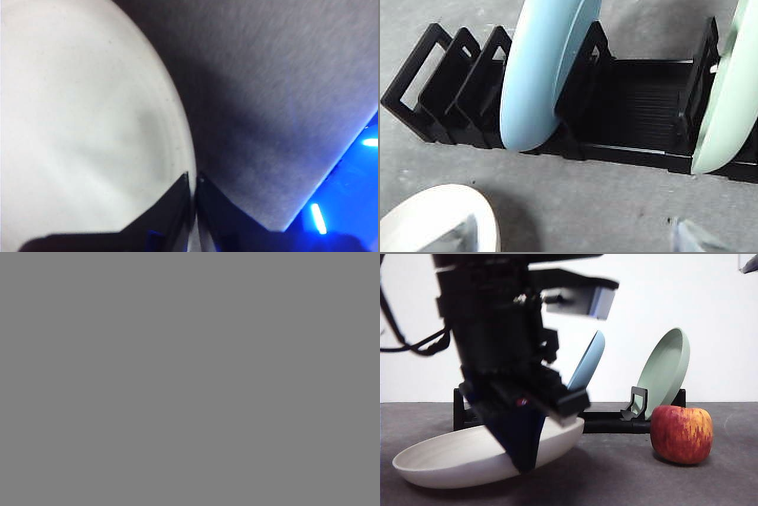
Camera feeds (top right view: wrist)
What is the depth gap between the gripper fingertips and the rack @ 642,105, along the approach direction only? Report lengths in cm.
32.6 cm from the fingertips.

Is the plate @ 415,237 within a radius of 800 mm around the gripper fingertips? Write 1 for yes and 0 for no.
1

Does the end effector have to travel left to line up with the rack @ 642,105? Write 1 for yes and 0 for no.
0

